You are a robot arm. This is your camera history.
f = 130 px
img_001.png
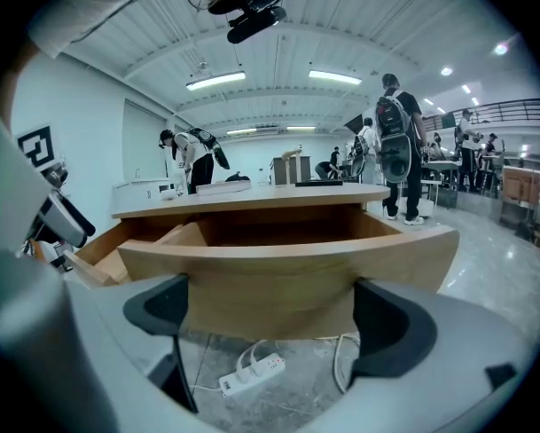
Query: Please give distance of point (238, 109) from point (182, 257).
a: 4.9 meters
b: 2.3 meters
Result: a
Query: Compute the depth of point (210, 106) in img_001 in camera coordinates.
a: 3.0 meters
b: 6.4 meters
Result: a
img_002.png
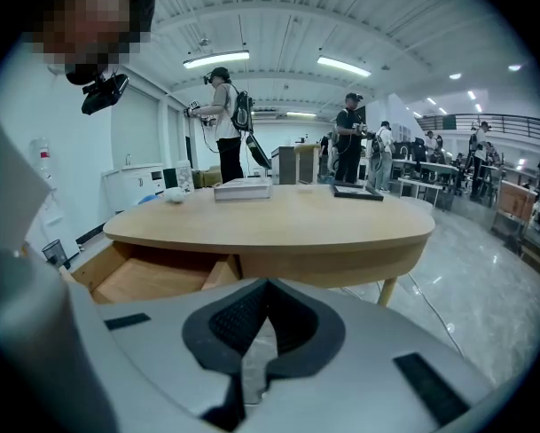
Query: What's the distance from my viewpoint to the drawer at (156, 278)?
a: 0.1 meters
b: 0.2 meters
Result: b
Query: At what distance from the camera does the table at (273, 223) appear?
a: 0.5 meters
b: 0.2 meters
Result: b
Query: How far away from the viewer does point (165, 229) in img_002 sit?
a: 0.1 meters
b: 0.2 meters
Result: b
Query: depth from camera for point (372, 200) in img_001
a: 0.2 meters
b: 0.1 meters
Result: a
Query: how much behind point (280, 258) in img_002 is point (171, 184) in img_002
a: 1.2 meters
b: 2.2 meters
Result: b
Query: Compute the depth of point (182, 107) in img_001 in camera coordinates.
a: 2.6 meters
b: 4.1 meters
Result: a
